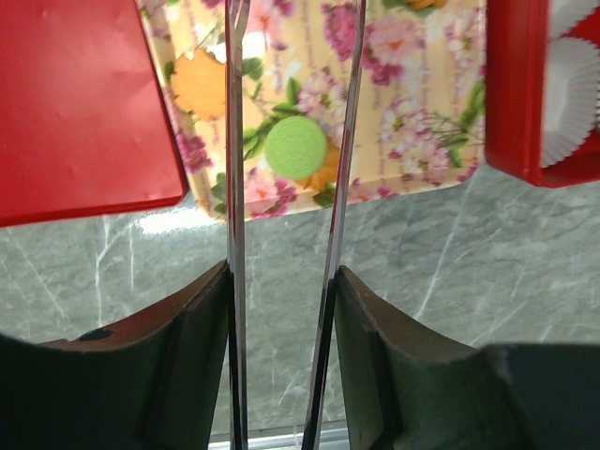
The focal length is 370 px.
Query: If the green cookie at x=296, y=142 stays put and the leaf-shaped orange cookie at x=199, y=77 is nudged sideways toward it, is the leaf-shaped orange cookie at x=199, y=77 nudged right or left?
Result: right
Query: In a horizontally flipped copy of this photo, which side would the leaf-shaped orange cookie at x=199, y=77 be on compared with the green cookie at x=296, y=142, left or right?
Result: right
